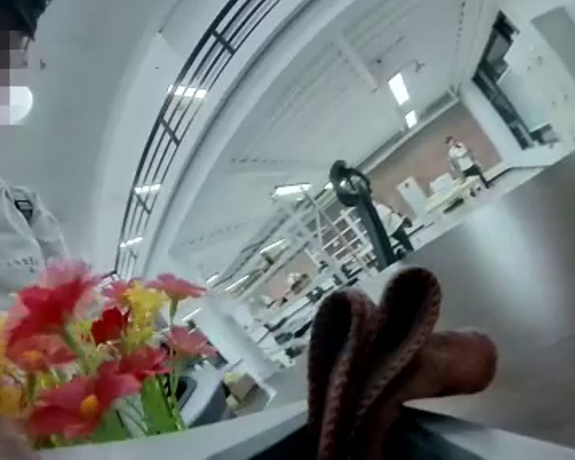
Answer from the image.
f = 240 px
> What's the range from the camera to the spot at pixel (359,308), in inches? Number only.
3
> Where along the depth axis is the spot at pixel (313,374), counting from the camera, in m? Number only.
0.08
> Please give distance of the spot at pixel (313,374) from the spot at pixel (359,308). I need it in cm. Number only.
3
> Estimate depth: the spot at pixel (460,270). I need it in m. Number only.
0.27
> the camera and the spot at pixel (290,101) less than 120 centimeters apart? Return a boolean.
false
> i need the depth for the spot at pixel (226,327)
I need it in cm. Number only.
342
